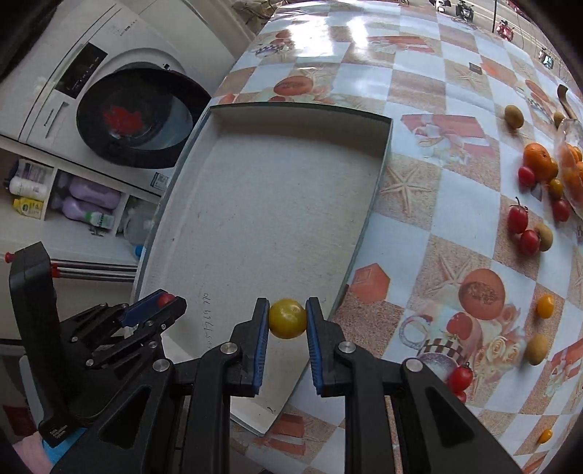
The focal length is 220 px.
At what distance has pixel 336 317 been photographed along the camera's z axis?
0.571 feet

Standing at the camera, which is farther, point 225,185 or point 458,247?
point 225,185

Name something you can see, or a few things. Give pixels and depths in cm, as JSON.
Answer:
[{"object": "red tomato", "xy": [165, 299], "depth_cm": 18.8}, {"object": "yellow tomato", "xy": [287, 318], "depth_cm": 10.8}]

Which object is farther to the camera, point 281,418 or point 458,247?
point 281,418

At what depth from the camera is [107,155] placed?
0.584 meters

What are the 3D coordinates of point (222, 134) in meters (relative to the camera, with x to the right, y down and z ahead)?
(-0.080, -0.145, 0.249)

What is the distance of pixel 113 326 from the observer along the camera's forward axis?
0.485 ft

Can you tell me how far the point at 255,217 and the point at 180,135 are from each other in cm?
66.5

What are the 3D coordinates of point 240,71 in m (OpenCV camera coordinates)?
(-0.073, -0.282, 0.269)

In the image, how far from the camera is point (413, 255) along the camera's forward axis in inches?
6.21

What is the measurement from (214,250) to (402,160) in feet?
0.662

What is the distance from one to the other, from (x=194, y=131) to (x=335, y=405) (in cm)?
38.4

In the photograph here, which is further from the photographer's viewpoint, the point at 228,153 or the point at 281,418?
the point at 228,153

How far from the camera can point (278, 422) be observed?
0.572ft

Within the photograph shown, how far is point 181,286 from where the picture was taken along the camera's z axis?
0.235 m

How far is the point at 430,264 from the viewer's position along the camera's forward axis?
0.151 metres

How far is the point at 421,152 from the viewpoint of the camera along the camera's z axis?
0.534ft

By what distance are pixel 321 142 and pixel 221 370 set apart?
0.202 m
